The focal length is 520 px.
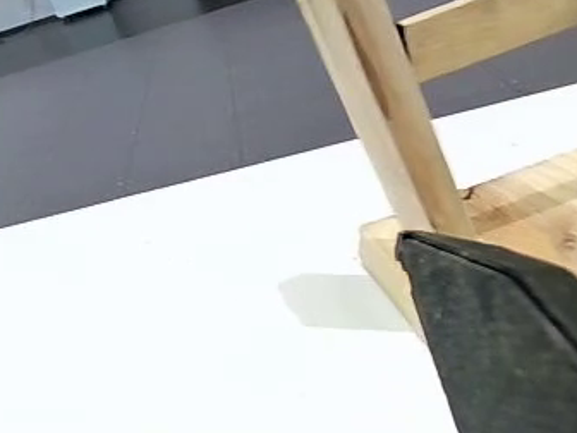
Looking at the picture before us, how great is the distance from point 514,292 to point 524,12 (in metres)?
0.212

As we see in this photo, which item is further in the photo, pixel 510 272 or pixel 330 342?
pixel 330 342

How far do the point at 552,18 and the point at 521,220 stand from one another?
131mm

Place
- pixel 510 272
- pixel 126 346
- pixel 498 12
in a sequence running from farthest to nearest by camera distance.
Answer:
pixel 126 346, pixel 498 12, pixel 510 272

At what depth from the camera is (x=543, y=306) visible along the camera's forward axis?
0.066 meters

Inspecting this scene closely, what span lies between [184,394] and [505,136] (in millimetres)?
326

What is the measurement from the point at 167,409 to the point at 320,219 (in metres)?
0.187

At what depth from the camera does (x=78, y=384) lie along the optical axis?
30.7 cm

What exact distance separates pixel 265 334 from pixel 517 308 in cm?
25.4

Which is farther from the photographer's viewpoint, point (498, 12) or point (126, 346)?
point (126, 346)

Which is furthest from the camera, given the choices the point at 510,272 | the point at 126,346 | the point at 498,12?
the point at 126,346

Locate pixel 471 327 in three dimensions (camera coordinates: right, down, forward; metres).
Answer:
(0.026, 0.016, 0.079)

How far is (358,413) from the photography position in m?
0.256

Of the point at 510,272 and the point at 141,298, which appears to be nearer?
the point at 510,272

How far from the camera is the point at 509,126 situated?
460 millimetres

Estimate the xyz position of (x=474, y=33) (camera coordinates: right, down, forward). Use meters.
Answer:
(0.078, -0.078, 0.238)

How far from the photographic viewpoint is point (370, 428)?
9.74 inches

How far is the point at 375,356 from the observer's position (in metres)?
0.283

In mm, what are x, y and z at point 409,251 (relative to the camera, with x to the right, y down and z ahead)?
(21, 6, 96)

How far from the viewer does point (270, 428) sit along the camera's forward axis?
25.6 cm

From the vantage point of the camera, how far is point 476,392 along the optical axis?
0.078 meters

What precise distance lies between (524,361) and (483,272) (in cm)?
1.3

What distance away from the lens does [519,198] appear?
14.23 inches
